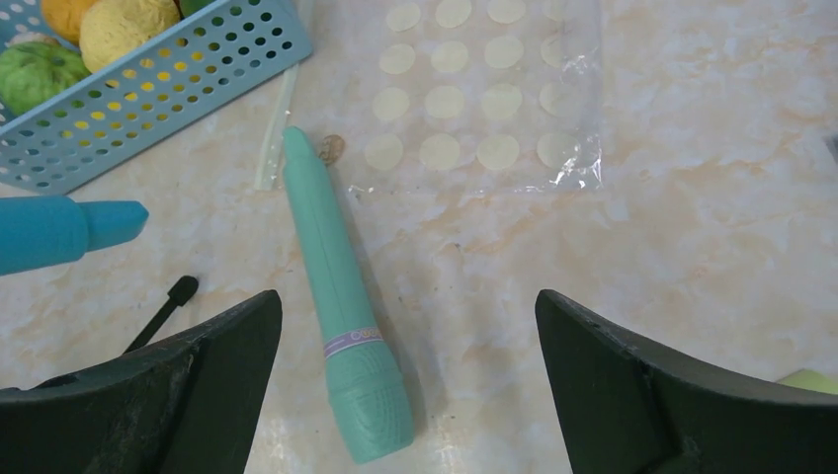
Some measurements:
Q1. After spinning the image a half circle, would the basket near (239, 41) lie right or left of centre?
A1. right

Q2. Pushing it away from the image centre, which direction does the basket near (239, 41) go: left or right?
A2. left

